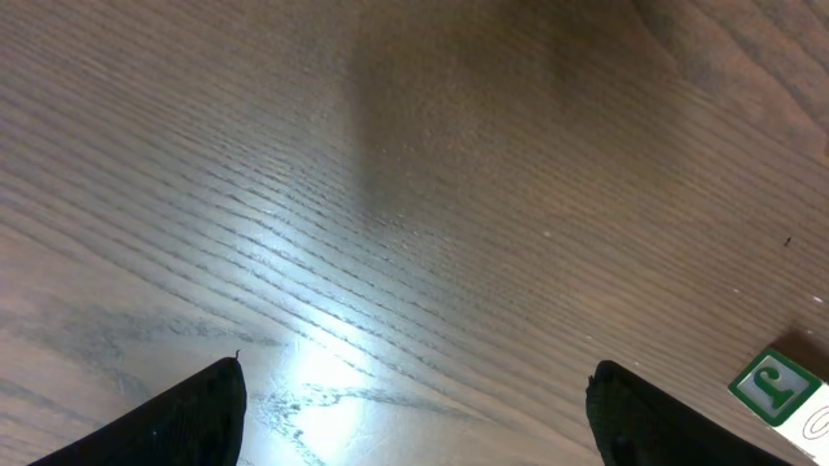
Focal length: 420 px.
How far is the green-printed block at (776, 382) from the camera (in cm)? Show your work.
Physical size ≈ 3.0 cm
Edges: (752, 410), (794, 363)
Apparent size = √((794 - 752)² + (410 - 363)²) = 63 px
Depth = focal length × physical size / apparent size = 420 × 3.0 / 63 = 20.0 cm
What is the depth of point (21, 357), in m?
0.19
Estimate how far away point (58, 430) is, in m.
0.20
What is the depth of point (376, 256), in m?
0.18
